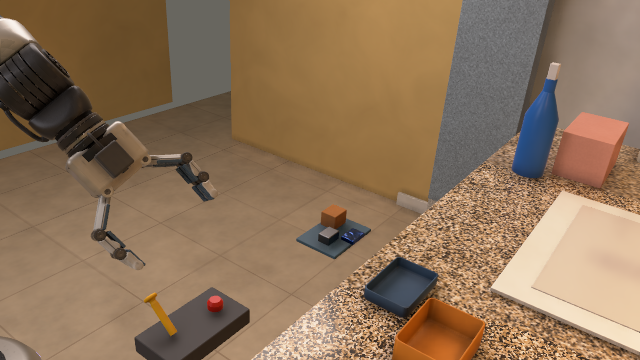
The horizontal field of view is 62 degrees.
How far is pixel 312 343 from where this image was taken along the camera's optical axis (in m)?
0.853

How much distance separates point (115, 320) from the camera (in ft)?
7.086

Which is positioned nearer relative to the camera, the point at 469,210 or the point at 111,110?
the point at 469,210

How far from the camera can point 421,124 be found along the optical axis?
9.569 feet

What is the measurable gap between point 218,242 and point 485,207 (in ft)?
5.581

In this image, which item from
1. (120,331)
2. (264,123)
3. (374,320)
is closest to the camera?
(374,320)

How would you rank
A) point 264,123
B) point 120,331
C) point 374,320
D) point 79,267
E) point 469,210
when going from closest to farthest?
point 374,320 → point 469,210 → point 120,331 → point 79,267 → point 264,123

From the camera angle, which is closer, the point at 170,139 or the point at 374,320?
the point at 374,320

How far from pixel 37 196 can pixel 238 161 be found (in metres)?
1.213

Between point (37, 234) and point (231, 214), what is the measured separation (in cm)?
97.6

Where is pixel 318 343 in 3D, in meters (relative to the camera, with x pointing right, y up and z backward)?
(-0.002, -0.264, -0.854)

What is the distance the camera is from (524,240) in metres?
1.169

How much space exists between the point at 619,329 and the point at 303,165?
2.741 m

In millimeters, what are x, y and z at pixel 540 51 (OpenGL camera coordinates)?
(894, 521, -2145)

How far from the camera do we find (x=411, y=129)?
116.73 inches

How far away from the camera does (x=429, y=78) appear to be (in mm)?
2796

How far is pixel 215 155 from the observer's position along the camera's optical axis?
11.884 feet

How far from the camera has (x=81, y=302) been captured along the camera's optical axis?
224.3cm

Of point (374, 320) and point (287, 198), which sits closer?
point (374, 320)

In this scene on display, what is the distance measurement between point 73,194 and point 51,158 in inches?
21.86

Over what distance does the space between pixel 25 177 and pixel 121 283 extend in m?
1.294

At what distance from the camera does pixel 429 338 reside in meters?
0.875

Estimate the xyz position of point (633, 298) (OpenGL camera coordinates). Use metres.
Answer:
(0.583, -0.220, -0.984)
